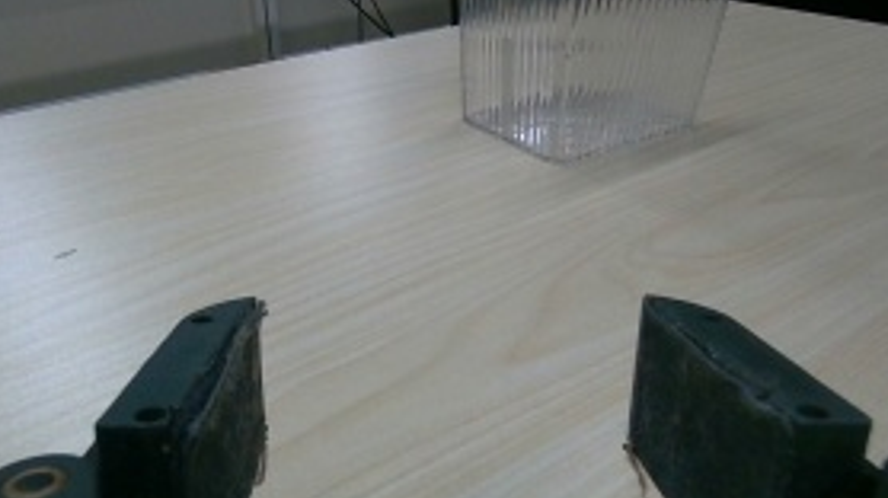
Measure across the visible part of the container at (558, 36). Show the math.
Real size ~ 12.2 cm
Opposite edges: (461, 36), (717, 36)
Apparent size = 717 - 461 = 256 px
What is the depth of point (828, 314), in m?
0.22
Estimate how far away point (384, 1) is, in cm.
169.9
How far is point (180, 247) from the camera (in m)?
0.27
